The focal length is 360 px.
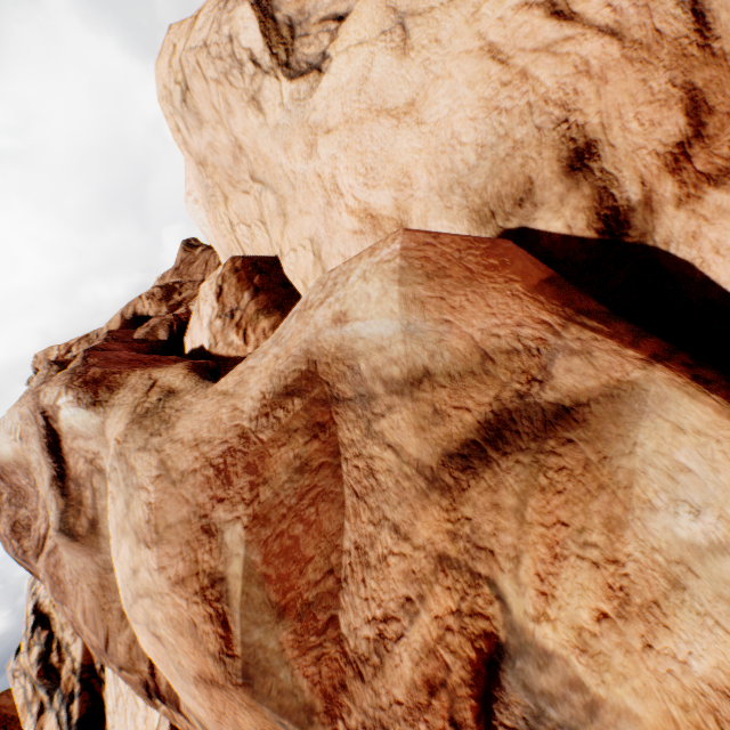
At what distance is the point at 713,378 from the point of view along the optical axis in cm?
317

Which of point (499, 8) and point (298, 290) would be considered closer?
point (499, 8)

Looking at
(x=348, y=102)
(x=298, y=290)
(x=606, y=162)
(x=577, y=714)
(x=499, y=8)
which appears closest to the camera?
(x=577, y=714)

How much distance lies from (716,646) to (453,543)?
192 cm

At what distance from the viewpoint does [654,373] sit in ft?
10.6

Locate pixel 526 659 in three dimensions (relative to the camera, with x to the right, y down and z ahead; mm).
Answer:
(1371, 2505, 3102)

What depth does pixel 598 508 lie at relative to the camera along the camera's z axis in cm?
322

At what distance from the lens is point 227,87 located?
852 cm

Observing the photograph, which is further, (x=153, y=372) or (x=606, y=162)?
(x=153, y=372)

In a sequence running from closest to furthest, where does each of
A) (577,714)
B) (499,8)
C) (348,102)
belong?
1. (577,714)
2. (499,8)
3. (348,102)

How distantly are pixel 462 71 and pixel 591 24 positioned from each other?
4.85ft

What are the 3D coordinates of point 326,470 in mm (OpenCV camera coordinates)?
(-441, 1218, 4215)

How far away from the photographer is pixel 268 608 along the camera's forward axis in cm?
378

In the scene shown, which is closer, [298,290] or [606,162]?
[606,162]

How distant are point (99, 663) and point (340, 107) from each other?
1707 centimetres

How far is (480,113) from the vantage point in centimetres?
476

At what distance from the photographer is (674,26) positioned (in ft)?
12.6

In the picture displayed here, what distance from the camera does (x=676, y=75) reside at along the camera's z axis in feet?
12.4

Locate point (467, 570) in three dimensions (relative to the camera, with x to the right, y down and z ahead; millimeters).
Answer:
(965, 1946, 3449)

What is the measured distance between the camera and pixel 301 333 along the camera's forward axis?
167 inches

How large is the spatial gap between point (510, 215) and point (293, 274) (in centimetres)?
514

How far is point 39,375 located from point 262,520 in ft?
28.9

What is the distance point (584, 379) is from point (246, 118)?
903 cm
